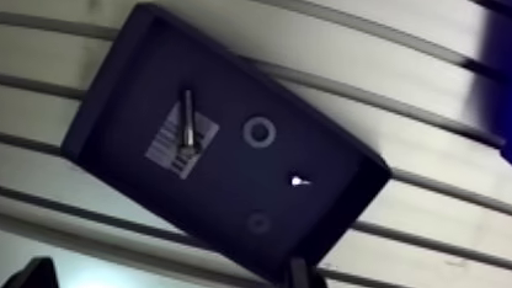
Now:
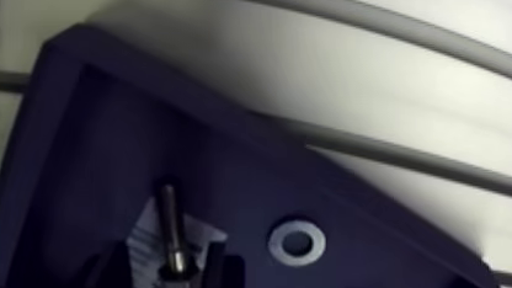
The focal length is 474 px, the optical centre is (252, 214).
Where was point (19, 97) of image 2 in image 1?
[108, 43]
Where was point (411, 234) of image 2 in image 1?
[323, 119]
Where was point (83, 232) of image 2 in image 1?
[134, 124]
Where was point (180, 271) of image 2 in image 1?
[190, 144]
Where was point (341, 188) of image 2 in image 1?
[281, 89]
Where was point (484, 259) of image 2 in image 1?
[382, 155]
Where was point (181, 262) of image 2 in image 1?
[191, 138]
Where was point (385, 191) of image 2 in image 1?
[312, 104]
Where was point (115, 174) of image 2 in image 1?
[159, 86]
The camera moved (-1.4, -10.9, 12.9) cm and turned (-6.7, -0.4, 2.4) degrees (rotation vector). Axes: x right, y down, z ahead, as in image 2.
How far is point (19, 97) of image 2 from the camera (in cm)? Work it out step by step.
In image 1: (108, 43)
Lens distortion: too large to triangulate
Depth by eye ≈ 17.2 cm
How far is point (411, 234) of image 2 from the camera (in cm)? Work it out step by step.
In image 1: (323, 119)
Lens distortion: too large to triangulate
Depth by eye ≈ 17.2 cm
